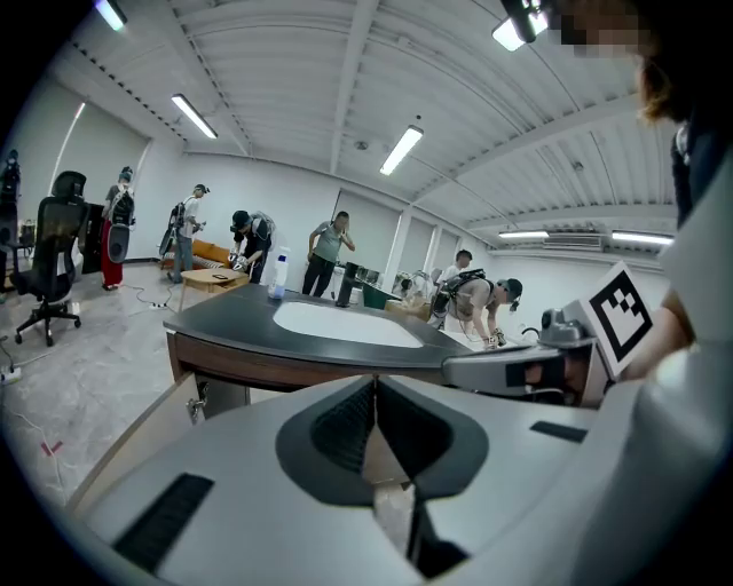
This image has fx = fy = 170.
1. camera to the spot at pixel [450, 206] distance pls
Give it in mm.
3706 mm.
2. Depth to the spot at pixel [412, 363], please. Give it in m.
0.37 m.
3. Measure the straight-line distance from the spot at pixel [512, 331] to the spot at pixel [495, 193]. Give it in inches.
132 in.
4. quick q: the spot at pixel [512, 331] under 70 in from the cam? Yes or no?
No.
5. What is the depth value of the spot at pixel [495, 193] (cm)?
254 cm.
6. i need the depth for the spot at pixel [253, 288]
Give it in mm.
575 mm.
